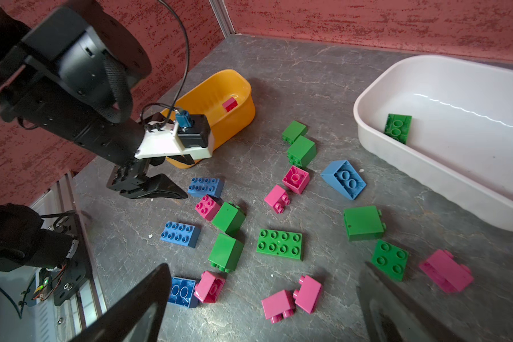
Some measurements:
### Say left or right: where is the gripper relative to the small green brick located at (391, 257) in the picture?
Left.

### to line up with the pink brick located at (450, 274), should the gripper go left or right?
Right.

